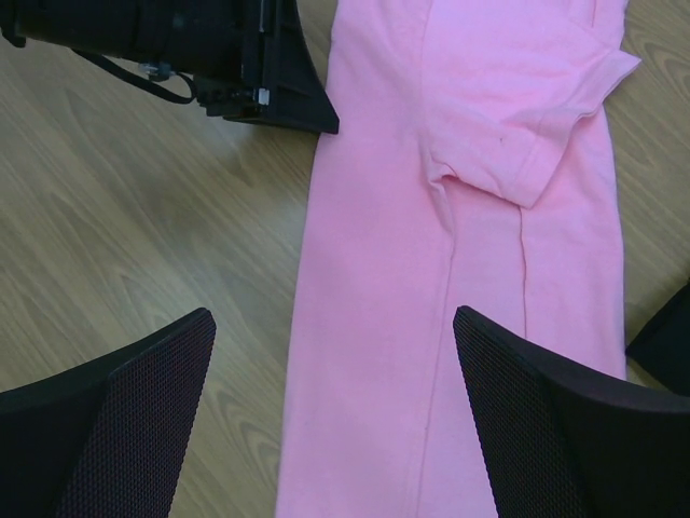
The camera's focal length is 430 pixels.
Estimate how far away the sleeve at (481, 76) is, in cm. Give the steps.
Physical size ≈ 14.1 cm
Opposite edges: (425, 41), (570, 132)
Size in pixels = √((570 - 425)² + (132 - 41)²) = 171 px
Depth = focal length × physical size / size in pixels = 430 × 14.1 / 171 = 35.5 cm
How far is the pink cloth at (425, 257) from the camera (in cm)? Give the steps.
Physical size ≈ 24.9 cm
Opposite edges: (303, 252), (622, 266)
Size in pixels = √((622 - 303)² + (266 - 252)²) = 319 px
Depth = focal length × physical size / size in pixels = 430 × 24.9 / 319 = 33.6 cm
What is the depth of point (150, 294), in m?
0.345
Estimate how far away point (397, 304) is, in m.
0.329
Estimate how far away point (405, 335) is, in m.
0.327
